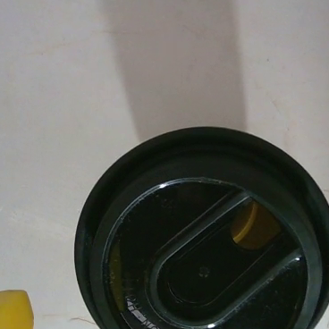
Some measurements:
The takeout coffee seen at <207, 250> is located 1.8cm from the end effector's fingertips.
